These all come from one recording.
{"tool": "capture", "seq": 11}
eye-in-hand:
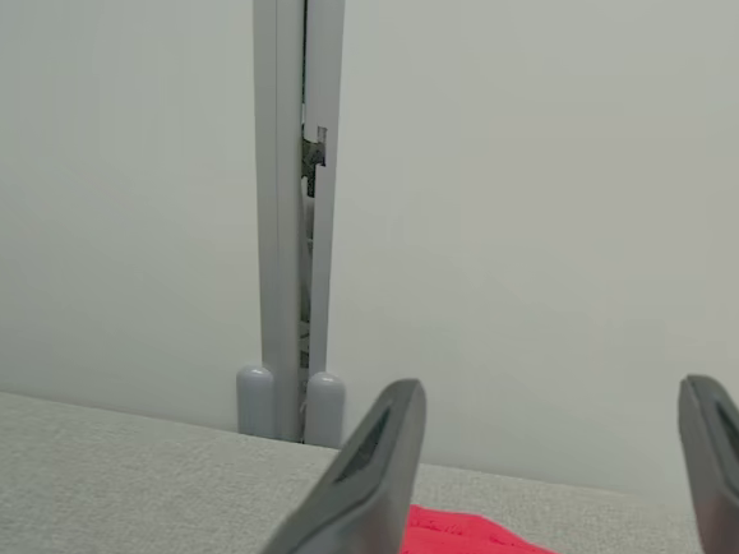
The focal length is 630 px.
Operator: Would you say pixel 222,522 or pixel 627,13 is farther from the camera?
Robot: pixel 627,13
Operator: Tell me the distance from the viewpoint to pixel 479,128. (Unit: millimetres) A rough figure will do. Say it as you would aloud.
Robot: five hundred fifty-six millimetres
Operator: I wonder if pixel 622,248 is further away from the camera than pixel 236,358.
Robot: no
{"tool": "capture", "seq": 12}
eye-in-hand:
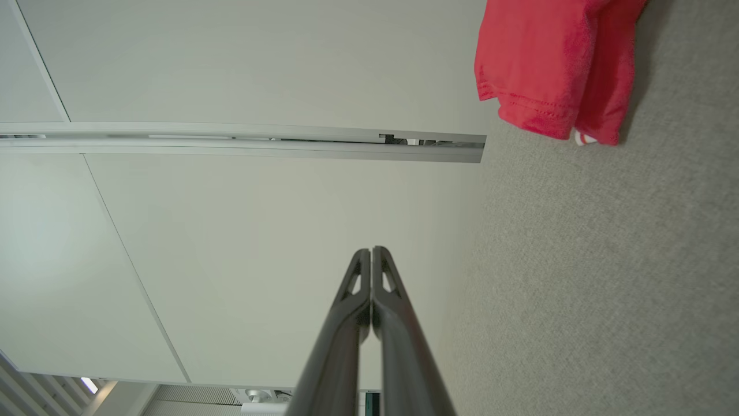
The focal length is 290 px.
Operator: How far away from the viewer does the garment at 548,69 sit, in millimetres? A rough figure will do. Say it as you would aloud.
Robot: one hundred fifty-six millimetres
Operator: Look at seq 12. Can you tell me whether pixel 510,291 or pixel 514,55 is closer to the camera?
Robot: pixel 514,55
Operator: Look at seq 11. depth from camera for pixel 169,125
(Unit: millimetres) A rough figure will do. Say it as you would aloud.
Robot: six hundred eighteen millimetres
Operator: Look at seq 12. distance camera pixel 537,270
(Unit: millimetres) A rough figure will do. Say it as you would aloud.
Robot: two hundred thirty millimetres
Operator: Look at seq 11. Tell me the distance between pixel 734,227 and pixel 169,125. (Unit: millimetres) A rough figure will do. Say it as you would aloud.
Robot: five hundred twenty millimetres
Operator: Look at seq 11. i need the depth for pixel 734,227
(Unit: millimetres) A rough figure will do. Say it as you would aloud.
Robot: five hundred twenty-five millimetres
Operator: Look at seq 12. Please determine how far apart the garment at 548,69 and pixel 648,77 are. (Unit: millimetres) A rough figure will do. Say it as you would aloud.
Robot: forty-eight millimetres
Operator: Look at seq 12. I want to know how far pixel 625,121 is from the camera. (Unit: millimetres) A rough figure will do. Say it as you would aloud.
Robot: one hundred fifty-three millimetres
